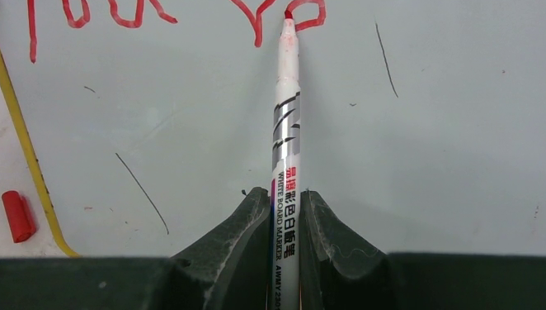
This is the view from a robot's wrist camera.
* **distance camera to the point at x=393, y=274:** 3.0 cm.
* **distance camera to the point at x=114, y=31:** 15.6 cm.
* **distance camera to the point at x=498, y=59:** 13.8 cm.
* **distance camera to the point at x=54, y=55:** 16.6 cm.
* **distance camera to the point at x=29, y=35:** 16.3 cm.
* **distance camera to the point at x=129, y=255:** 22.1 cm.
